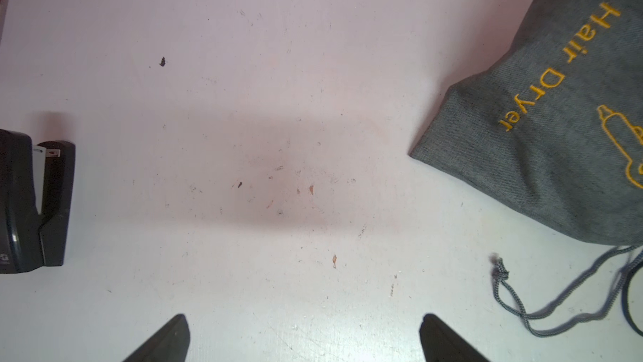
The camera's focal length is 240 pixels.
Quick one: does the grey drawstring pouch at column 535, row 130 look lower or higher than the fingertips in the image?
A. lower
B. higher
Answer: B.
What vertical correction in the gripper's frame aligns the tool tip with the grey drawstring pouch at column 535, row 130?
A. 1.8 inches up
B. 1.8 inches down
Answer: A.
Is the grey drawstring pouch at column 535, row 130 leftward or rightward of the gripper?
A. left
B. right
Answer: B.
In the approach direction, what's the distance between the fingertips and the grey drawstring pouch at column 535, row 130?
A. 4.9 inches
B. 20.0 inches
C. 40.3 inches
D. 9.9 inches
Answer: A.
